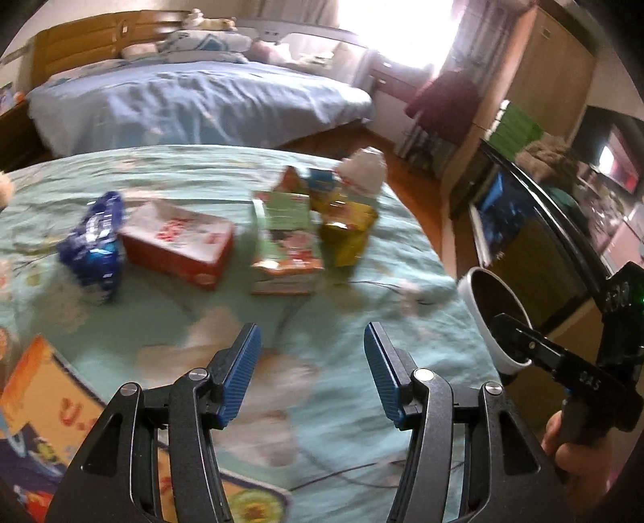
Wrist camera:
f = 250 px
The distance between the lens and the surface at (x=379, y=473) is 0.110 m.
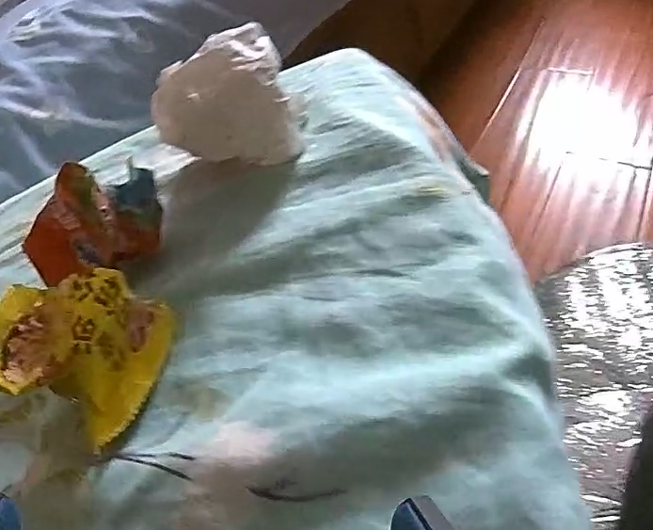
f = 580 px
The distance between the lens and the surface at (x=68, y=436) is 0.197 m.
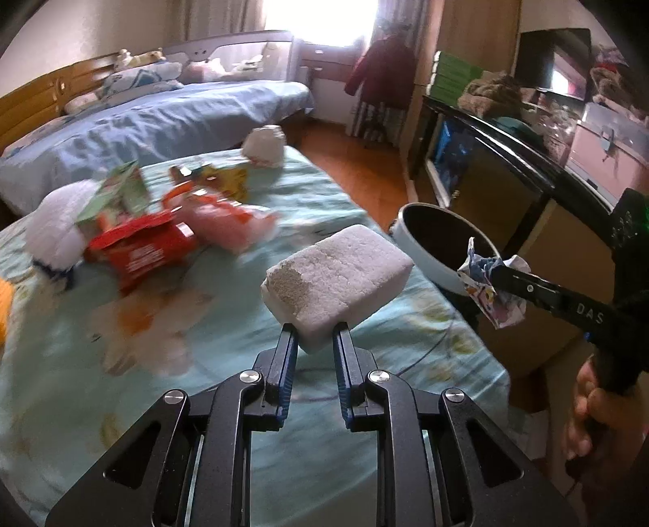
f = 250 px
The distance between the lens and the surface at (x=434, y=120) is 1.011 m.
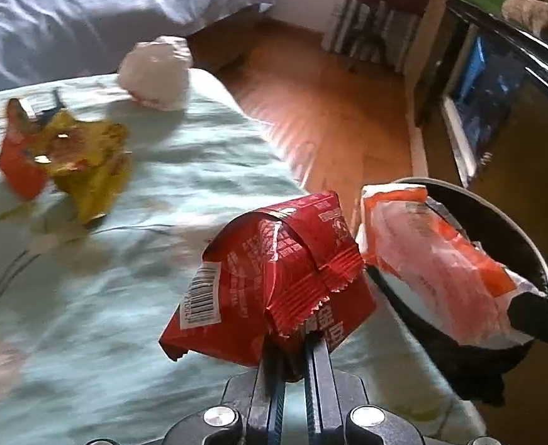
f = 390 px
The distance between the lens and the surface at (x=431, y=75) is 1.259 m.
